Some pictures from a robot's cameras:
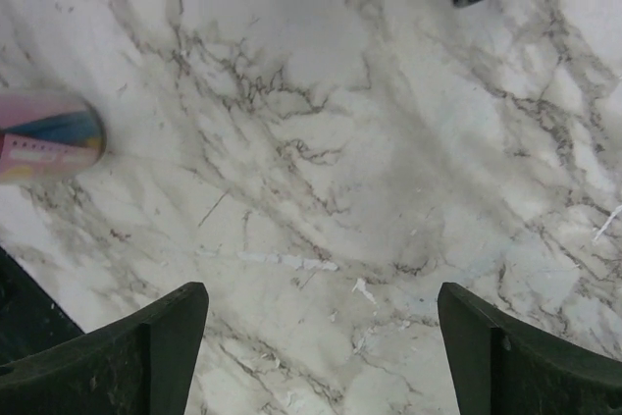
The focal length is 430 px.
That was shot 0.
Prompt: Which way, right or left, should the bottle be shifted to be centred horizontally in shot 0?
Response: Right.

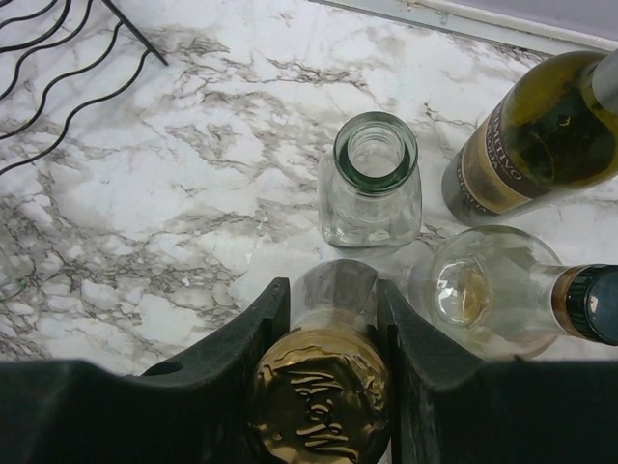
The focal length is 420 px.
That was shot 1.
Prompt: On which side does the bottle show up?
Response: Right.

